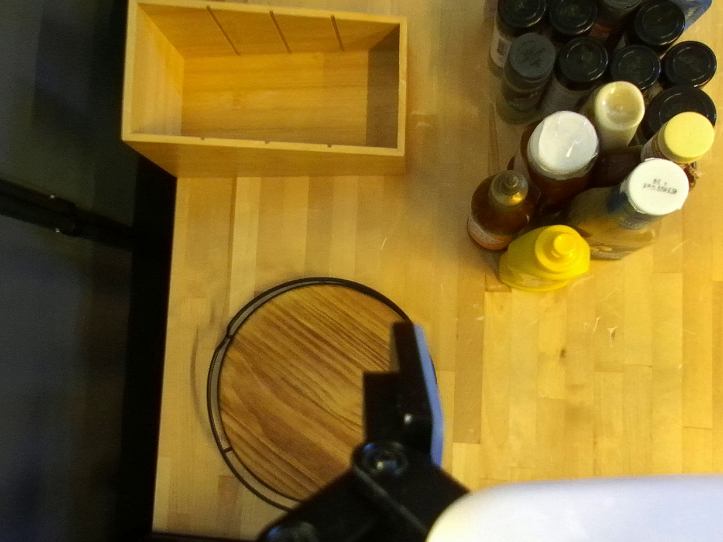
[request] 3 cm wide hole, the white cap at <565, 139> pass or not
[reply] no
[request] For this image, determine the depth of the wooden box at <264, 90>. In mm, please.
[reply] around 701 mm
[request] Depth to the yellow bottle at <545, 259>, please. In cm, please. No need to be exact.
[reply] around 52 cm
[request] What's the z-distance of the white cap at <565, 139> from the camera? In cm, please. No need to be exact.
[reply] around 51 cm
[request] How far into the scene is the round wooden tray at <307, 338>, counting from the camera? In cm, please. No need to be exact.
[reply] around 65 cm
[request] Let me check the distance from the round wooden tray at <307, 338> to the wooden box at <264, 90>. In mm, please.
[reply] around 289 mm
